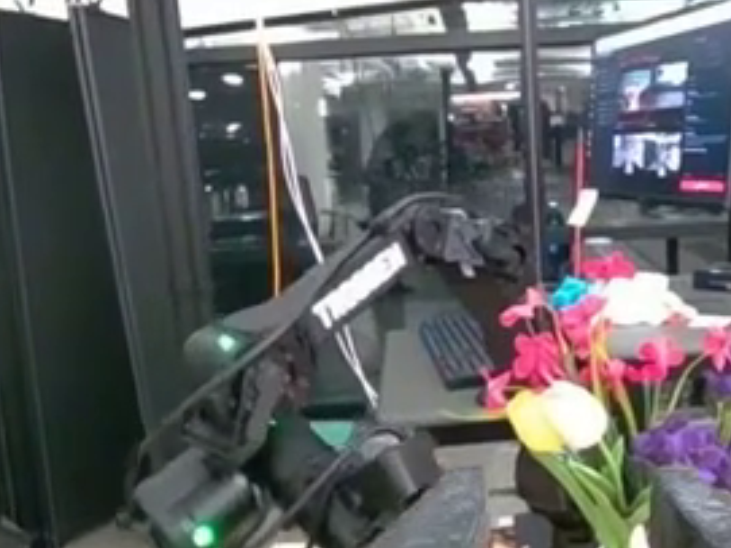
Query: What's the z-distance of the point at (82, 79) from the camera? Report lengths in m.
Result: It's about 2.747 m away.
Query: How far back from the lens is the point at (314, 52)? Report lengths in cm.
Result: Estimated at 360.4 cm.
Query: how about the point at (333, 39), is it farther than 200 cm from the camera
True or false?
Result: True.
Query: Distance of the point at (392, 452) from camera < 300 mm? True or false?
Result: False.
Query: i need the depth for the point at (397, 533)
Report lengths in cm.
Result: Maybe 8.3 cm.
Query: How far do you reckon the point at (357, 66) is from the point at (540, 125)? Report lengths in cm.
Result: approx 76.6 cm
